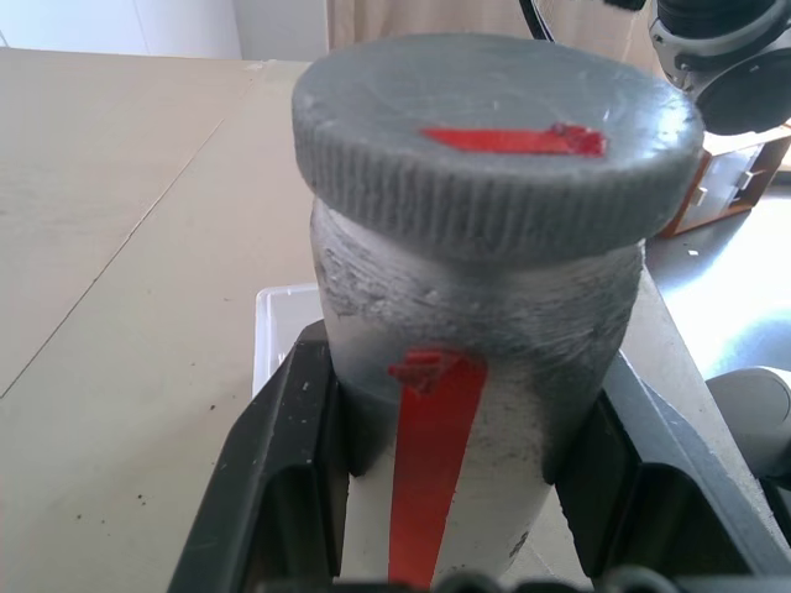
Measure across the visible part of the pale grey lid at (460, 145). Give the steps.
Physical size ≈ 4.8 cm
Edges: (294, 134), (699, 161)
Size in pixels = √((699 − 294)² + (161 − 134)²) = 406 px
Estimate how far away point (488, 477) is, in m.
0.07
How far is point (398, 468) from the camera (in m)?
0.07
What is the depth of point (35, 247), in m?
0.35
